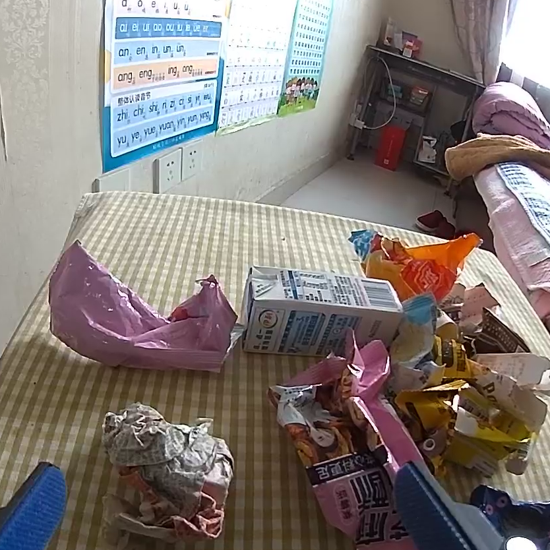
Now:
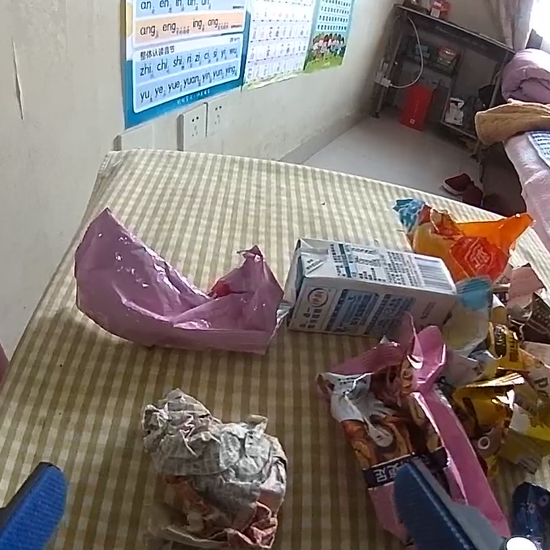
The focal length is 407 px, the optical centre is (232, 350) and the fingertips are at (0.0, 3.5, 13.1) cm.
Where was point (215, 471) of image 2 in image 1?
[161, 461]
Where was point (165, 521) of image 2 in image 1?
[120, 511]
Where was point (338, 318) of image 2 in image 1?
[289, 339]
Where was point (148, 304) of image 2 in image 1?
[113, 326]
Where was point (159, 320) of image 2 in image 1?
[122, 340]
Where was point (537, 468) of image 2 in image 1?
[494, 472]
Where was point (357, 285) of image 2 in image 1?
[303, 306]
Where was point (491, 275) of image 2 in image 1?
[438, 293]
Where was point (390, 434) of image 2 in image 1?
[332, 436]
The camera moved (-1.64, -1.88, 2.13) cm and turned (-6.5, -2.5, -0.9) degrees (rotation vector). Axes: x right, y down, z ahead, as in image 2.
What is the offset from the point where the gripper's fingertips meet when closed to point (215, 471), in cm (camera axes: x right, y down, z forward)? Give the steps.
Match in image 1: (161, 461)
Lens distortion: small
Corrected for the turn = (161, 461) rotated by (6.5, 2.5, 0.9) degrees = (179, 411)
Disparity in y = 411 - 471 = -60 px
Pixels from centre = 411 - 350 = 61 px
Depth = (focal length * move down - pixels from centre * move ahead) / disparity = (407 * (-1.88) - 61 * 2.13) / (-60) = (-765.16 - 129.93) / (-60) = -895.09 / (-60) = 14.9 cm
Right of the camera ~ -0.7 cm
Down from the camera ~ 4.6 cm
Offset = (right, down, depth) - fingertips = (-0.7, 4.6, 14.9) - (0.0, 3.5, 13.1) = (-0.7, 1.1, 1.8) cm
Between the fingers? maybe
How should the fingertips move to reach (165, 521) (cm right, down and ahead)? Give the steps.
Match in image 1: (120, 511)
Lens distortion: significant, but it mostly cancels in the depth
Corrected for the turn = (120, 511) rotated by (6.5, 2.5, 0.9) degrees = (141, 457)
Disparity in y = 457 - 521 = -64 px
Pixels from centre = 457 - 350 = 107 px
Depth = (focal length * move down - pixels from centre * move ahead) / disparity = (407 * (-1.88) - 107 * 2.13) / (-64) = (-765.16 - 227.91) / (-64) = -993.07 / (-64) = 15.5 cm
Right of the camera ~ -2.7 cm
Down from the camera ~ 7.0 cm
Offset = (right, down, depth) - fingertips = (-2.7, 7.0, 15.5) - (0.0, 3.5, 13.1) = (-2.7, 3.5, 2.4) cm
Between the fingers? no
